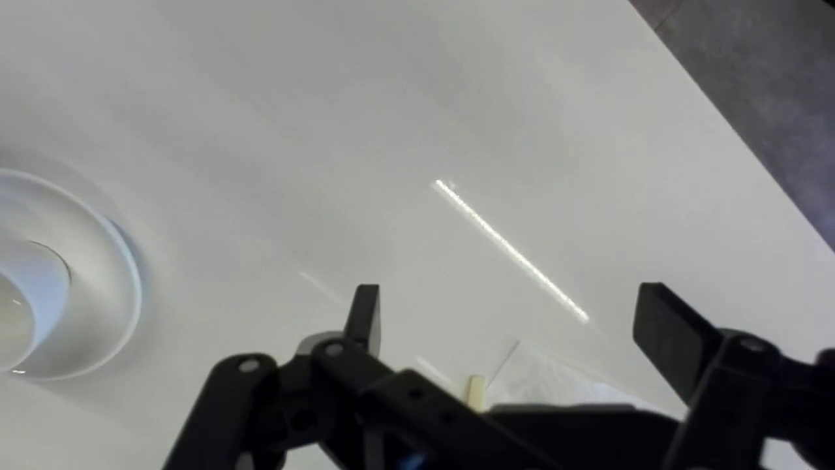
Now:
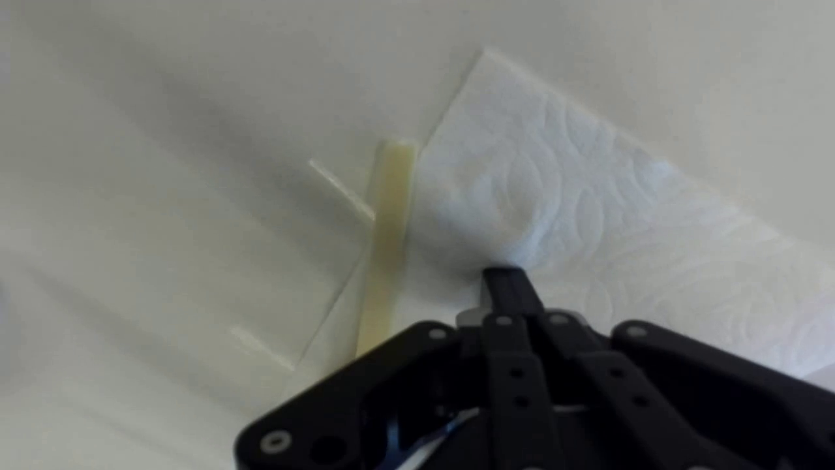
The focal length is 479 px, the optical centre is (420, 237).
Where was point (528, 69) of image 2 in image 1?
[462, 116]
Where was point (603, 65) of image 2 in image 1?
[500, 110]
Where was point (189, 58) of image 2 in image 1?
[291, 126]
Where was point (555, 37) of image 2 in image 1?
[473, 99]
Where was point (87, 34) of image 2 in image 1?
[241, 119]
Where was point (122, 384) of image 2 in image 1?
[226, 354]
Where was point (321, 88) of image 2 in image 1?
[358, 135]
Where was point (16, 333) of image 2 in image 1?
[163, 317]
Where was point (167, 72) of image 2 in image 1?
[279, 135]
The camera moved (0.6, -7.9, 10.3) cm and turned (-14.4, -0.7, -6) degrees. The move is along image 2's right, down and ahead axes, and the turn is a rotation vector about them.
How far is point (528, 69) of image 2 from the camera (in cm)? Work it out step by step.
In image 1: (462, 116)
Lens distortion: small
Corrected for the turn = (462, 116) rotated by (14.4, 0.7, 6) degrees = (493, -18)
Parallax in y = -18 - 69 = -87 px
Pixels from centre = -18 - 237 = -255 px
Depth = (focal length * move down - pixels from centre * move ahead) / parallax = (479 * (-7.9) - (-255) * 10.3) / (-87) = (-3784.1 - (-2626.5)) / (-87) = -1157.6 / (-87) = 13.3 cm
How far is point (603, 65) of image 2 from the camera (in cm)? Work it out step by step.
In image 1: (500, 110)
Lens distortion: small
Corrected for the turn = (500, 110) rotated by (14.4, 0.7, 6) degrees = (536, -21)
Parallax in y = -21 - 65 = -86 px
Pixels from centre = -21 - 237 = -258 px
Depth = (focal length * move down - pixels from centre * move ahead) / parallax = (479 * (-7.9) - (-258) * 10.3) / (-86) = (-3784.1 - (-2657.4)) / (-86) = -1126.7 / (-86) = 13.1 cm
